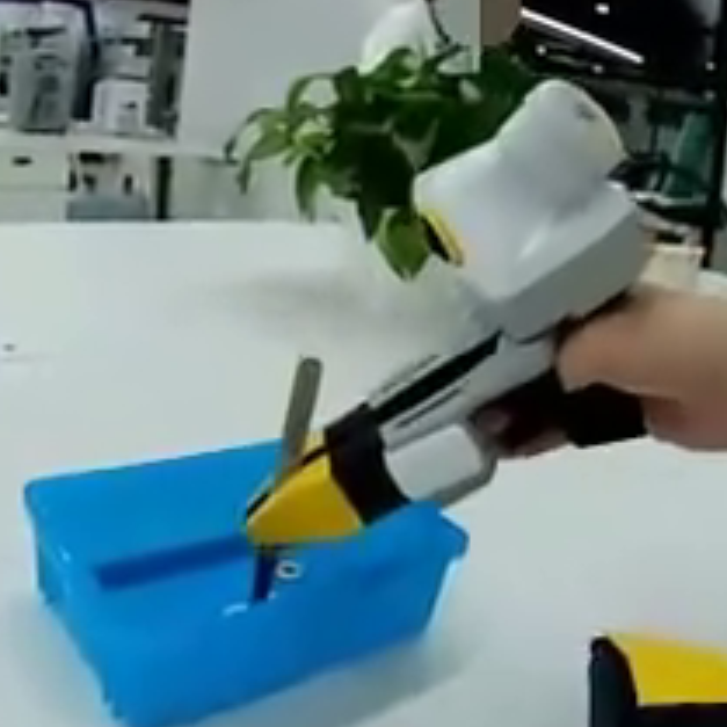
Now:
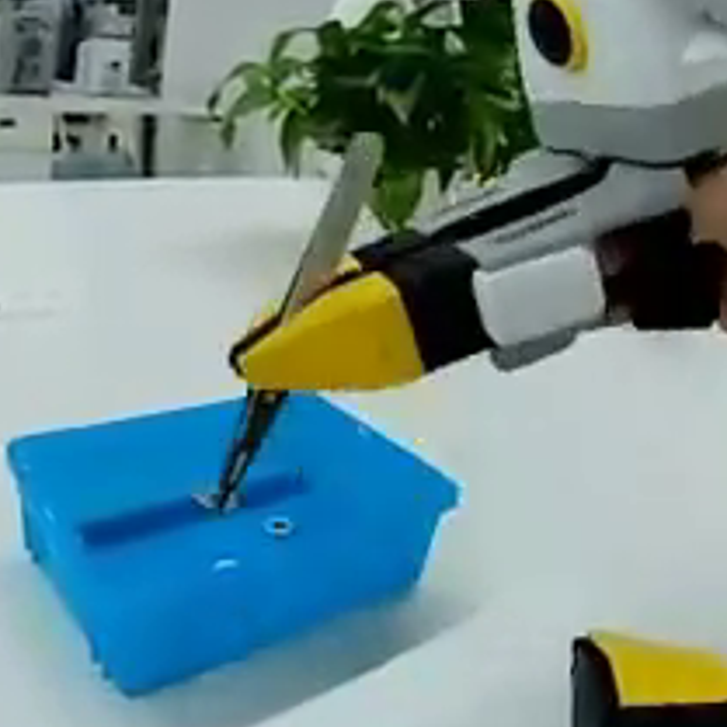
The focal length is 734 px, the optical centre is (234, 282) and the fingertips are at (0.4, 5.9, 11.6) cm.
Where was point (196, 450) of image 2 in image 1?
[211, 495]
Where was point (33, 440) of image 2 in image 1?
[49, 482]
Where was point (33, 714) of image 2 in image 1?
out of view
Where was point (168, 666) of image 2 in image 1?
[179, 706]
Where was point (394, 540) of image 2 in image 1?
[403, 588]
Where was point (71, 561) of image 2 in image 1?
[85, 602]
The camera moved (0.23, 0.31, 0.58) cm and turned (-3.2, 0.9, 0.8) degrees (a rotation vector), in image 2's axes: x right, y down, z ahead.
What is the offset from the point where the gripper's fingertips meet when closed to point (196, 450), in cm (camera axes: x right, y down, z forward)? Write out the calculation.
In image 1: (211, 495)
Lens distortion: small
Corrected for the turn = (211, 495) rotated by (3.2, -0.9, -0.8) degrees = (203, 452)
Disparity in x = 203 - 196 = 7 px, too small to triangulate
Estimated depth: about 35.1 cm
Right of the camera: about -1.8 cm
Down from the camera: about 8.2 cm
From the fingertips = (right, down, depth) - fingertips = (-1.8, 8.2, 35.1) - (0.4, 5.9, 11.6) = (-2.2, 2.3, 23.5) cm
Between the fingers? no
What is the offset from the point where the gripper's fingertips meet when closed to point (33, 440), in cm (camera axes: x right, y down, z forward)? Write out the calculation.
In image 1: (49, 482)
Lens distortion: small
Corrected for the turn = (49, 482) rotated by (3.2, -0.9, -0.8) degrees = (42, 442)
Disparity in x = 42 - 33 = 9 px, too small to triangulate
Estimated depth: about 30.3 cm
Right of the camera: about -8.7 cm
Down from the camera: about 6.8 cm
From the fingertips = (right, down, depth) - fingertips = (-8.7, 6.8, 30.3) - (0.4, 5.9, 11.6) = (-9.1, 0.9, 18.7) cm
Between the fingers? no
